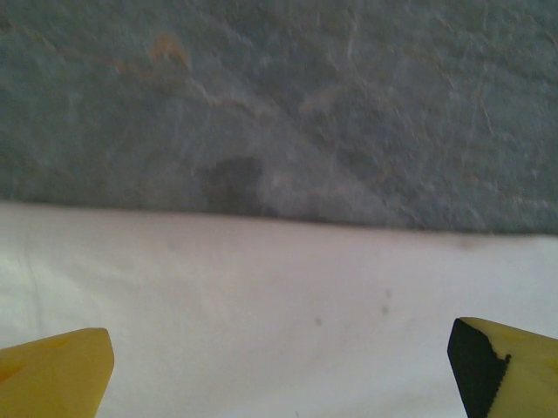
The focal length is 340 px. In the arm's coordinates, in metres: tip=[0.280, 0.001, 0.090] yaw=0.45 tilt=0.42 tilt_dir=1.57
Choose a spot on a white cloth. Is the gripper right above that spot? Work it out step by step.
White cloth: pixel (235, 318)
Where the gripper would land: (250, 266)
Error right in the image ≈ -0.009 m
Error up in the image ≈ -0.027 m
Image right, in the arm's axes = (cos(yaw), sin(yaw)) = (cos(0.45), sin(0.45)) = (0.900, 0.435)
Image up, in the arm's axes = (-sin(yaw), cos(yaw)) = (-0.435, 0.900)
Move = error right · image right + error up · image up = -0.009 · (0.900, 0.435) + (-0.027) · (-0.435, 0.900) = (0.004, -0.028) m
Goal = tip + move = (0.280, 0.001) + (0.004, -0.028) = (0.284, -0.027) m
Length of the move = √(0.004² + (-0.028)²) = 0.028 m
Lined up (within 0.02 m)? 0.028 ≥ 0.02, so no
